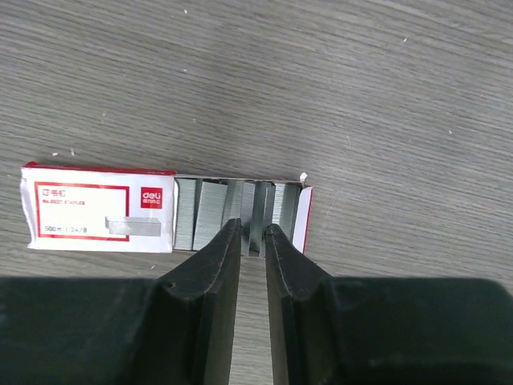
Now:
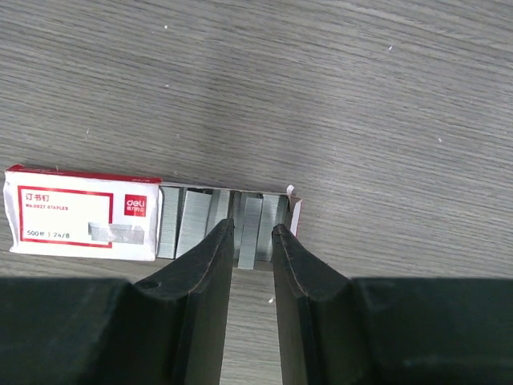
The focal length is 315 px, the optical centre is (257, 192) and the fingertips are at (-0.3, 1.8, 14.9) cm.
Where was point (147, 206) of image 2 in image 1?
[163, 198]
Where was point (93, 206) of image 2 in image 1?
[109, 200]
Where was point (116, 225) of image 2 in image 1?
[133, 218]
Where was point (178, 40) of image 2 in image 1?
[197, 25]
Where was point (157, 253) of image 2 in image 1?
[174, 244]
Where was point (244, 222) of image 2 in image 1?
[257, 212]
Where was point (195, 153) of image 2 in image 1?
[211, 138]
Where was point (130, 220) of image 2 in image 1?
[146, 212]
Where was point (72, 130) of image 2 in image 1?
[88, 112]
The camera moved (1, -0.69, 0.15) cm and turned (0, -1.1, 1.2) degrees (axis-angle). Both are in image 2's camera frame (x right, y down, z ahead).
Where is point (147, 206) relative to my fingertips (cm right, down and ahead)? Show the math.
In image 1: (163, 198)
Lens distortion: small
Without the rotation = (163, 198) rotated by (0, 1.1, -1.2) degrees = (170, 200)
Parallax in x = 170 - 147 = 23 px
Pixels from centre = 170 - 257 = -87 px
Depth = (focal length * move right - pixels from centre * move ahead) / parallax = (315 * 1 - (-87) * 0.15) / 23 = (315 - (-13.05)) / 23 = 328.05 / 23 = 14.3 cm
Right of the camera = (x - centre x) * depth / focal length = (147 - 257) * 14.3 / 315 = -5.0 cm
Down from the camera = (y - centre y) * depth / focal length = (206 - 192) * 14.3 / 315 = 0.6 cm
Offset = (right, down, depth) - fingertips = (-5.0, 0.6, 14.3) - (-0.3, 1.8, 14.9) = (-4.7, -1.2, -0.6) cm
If I closed now, would that point be between the fingertips? maybe
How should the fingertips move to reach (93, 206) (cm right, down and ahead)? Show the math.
In image 1: (109, 200)
Lens distortion: small
Without the rotation = (109, 200) rotated by (0, 1.1, -1.2) degrees = (117, 203)
Parallax in x = 117 - 93 = 24 px
Pixels from centre = 117 - 257 = -140 px
Depth = (focal length * move right - pixels from centre * move ahead) / parallax = (315 * 1 - (-140) * 0.15) / 24 = (315 - (-21)) / 24 = 336 / 24 = 14.0 cm
Right of the camera = (x - centre x) * depth / focal length = (93 - 257) * 14.0 / 315 = -7.3 cm
Down from the camera = (y - centre y) * depth / focal length = (206 - 192) * 14.0 / 315 = 0.6 cm
Offset = (right, down, depth) - fingertips = (-7.3, 0.6, 14.0) - (-0.3, 1.8, 14.9) = (-7.0, -1.2, -0.9) cm
If I closed now, would that point be between the fingertips? no
